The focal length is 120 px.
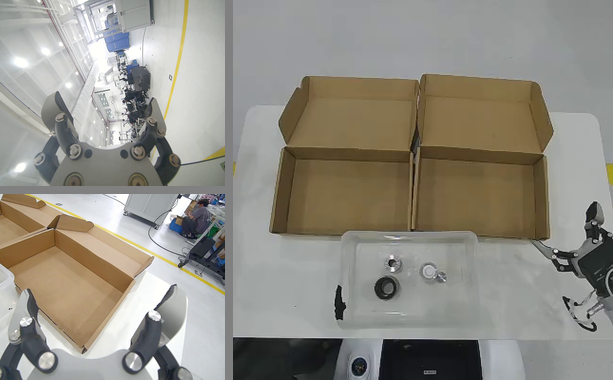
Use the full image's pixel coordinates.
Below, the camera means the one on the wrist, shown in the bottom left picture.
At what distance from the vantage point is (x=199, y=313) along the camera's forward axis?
132.1cm

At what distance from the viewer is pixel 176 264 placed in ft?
6.047

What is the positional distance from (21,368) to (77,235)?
1.365 feet

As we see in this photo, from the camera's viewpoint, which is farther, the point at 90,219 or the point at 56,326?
the point at 90,219

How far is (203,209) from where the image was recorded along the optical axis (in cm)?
217.1

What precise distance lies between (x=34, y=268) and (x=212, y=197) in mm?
4794

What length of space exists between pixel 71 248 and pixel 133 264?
23.9cm

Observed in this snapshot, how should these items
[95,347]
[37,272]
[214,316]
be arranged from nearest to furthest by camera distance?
[95,347] → [37,272] → [214,316]

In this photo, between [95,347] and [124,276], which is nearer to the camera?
[95,347]

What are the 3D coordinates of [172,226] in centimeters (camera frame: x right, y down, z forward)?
(142.3, -142.3, 280.1)

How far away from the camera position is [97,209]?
97.40 inches

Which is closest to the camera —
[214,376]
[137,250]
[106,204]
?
[137,250]

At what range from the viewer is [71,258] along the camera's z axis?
1.327 ft

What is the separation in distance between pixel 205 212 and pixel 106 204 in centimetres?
216.4

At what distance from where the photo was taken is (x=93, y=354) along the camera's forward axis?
0.830 feet

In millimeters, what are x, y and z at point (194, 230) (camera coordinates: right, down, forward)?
(1712, -1180, 2502)

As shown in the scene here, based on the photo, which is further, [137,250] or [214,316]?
[214,316]

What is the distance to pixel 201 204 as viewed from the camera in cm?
252.8

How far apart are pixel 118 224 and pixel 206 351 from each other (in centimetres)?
226.5

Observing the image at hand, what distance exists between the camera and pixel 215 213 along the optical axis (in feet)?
6.110

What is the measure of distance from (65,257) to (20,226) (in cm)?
26.4

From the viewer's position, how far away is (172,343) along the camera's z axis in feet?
1.080

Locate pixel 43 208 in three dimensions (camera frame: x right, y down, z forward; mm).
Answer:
(-394, -449, 585)
